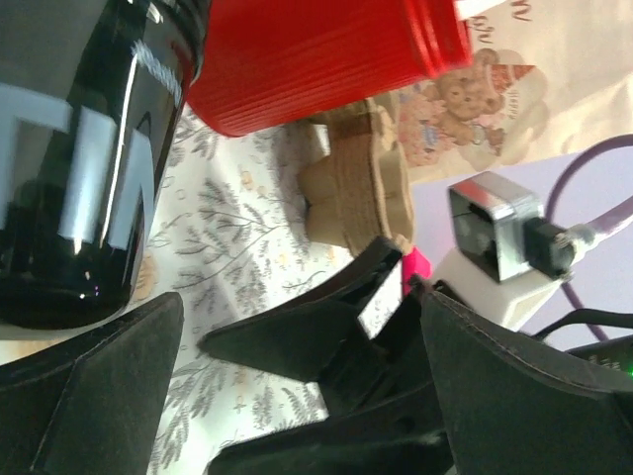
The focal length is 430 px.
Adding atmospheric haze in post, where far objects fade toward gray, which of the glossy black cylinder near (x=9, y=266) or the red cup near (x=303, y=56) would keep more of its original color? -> the glossy black cylinder
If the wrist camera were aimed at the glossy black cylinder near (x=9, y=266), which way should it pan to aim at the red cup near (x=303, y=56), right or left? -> right
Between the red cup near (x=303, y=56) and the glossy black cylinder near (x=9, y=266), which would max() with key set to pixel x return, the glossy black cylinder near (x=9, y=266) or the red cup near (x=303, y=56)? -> the red cup
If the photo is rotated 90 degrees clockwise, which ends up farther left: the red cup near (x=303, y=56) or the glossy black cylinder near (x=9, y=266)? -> the glossy black cylinder
